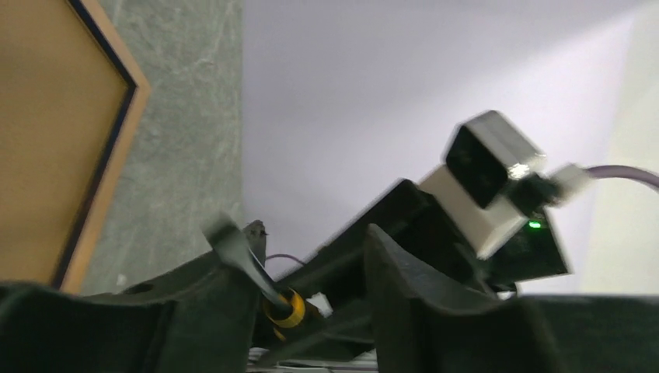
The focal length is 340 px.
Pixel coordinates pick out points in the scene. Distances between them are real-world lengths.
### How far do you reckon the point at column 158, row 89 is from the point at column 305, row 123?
42.7 cm or so.

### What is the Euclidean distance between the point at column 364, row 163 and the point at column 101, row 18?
It's about 58.8 cm.

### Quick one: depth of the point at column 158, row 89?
It's 35.2 cm away.

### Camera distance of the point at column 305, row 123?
Its depth is about 75.7 cm.

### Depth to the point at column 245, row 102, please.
Estimated at 75.1 cm.

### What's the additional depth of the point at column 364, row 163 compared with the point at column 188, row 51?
Depth difference is 34.0 cm.

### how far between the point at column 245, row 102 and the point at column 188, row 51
I get 32.4 cm.

